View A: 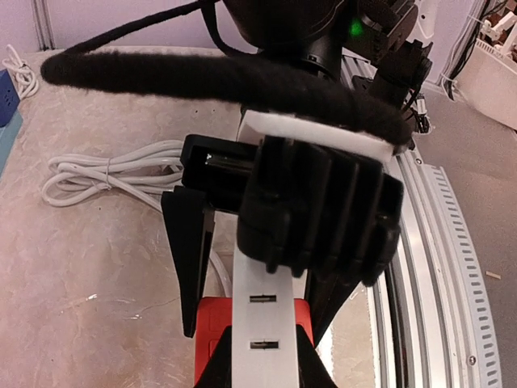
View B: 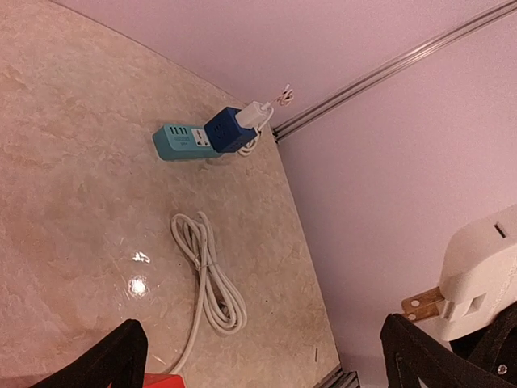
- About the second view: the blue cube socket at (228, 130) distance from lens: 47.5 cm
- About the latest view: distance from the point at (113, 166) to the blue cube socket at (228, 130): 20.5 cm
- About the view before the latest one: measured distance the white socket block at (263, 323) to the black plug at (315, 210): 3.6 cm
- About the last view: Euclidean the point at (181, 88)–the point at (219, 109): 11.4 cm
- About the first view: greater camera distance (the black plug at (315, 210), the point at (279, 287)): The point at (279, 287)
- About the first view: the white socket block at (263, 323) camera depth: 6.7 cm
